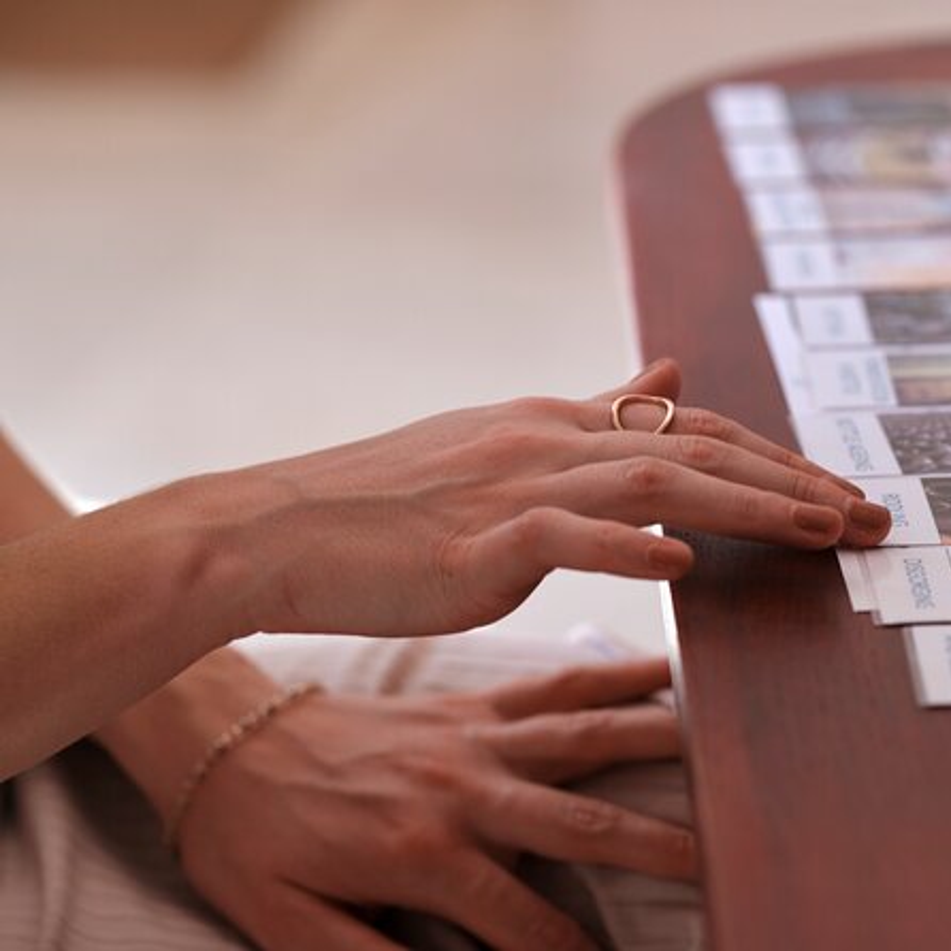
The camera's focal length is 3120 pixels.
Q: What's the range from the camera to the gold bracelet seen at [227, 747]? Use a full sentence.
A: Relative to the camera, the gold bracelet seen at [227, 747] sits at a depth of 953 mm.
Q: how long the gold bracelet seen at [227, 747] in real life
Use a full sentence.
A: The true length of the gold bracelet seen at [227, 747], not its pixel size, is 66 mm.
